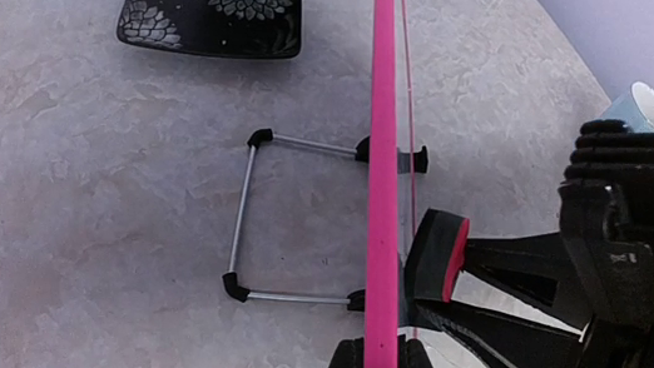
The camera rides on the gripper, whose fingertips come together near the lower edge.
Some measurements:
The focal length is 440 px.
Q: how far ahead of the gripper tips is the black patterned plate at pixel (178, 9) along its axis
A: Approximately 39.4 cm.
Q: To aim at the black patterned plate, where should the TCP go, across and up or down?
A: 21.2 cm to the left and 2.1 cm up.
